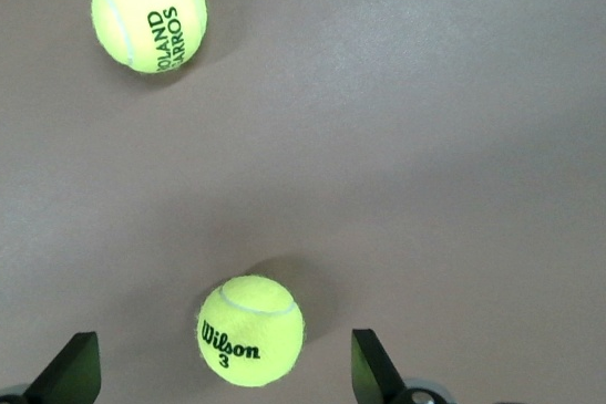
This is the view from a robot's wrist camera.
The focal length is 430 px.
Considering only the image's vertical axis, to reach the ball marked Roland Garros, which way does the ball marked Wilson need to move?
Up
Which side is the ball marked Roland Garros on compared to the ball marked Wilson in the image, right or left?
Left
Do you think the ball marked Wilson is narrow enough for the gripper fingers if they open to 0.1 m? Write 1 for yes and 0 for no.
1
